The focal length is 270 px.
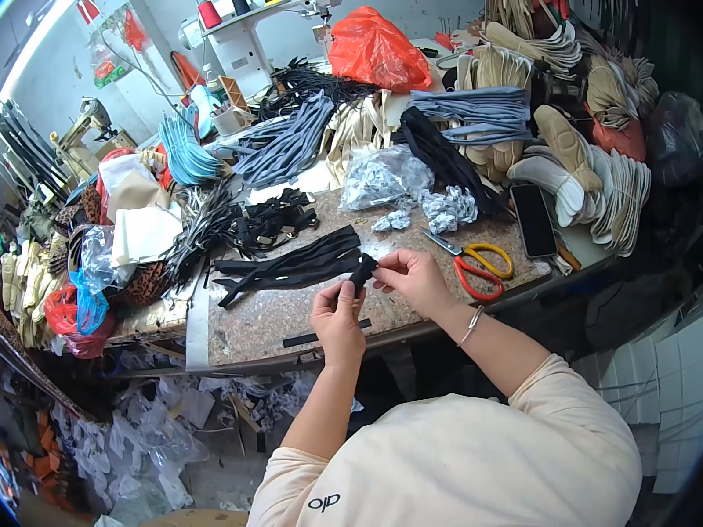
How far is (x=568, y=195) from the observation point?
411 millimetres

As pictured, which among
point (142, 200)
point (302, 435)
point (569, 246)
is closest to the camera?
point (302, 435)

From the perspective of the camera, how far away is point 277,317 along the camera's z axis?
1.573ft

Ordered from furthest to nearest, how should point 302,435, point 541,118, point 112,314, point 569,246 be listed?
point 112,314
point 569,246
point 541,118
point 302,435

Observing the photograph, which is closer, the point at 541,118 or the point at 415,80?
the point at 541,118

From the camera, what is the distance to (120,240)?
0.492 metres

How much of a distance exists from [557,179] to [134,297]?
1.053 m

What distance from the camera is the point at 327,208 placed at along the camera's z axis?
1.898 ft

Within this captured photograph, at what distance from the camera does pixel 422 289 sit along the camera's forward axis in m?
0.336

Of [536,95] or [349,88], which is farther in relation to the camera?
[349,88]

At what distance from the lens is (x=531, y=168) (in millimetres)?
438

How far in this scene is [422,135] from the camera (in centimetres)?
54.6

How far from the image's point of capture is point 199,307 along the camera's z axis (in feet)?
1.738

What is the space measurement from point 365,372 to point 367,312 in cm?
22.9

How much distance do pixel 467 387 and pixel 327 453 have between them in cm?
31.0

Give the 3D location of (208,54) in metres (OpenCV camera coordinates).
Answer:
(-0.481, -0.720, 0.623)

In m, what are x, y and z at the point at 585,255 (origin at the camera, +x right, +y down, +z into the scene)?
(0.495, -0.012, 0.409)

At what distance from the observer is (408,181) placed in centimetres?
56.7

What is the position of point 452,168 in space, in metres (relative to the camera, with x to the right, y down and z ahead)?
(0.213, -0.197, 0.515)

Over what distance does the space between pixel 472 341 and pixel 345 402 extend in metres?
0.189

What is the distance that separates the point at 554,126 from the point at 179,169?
96.4 cm

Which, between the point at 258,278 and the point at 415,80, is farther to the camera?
the point at 415,80

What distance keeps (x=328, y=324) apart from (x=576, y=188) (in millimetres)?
528
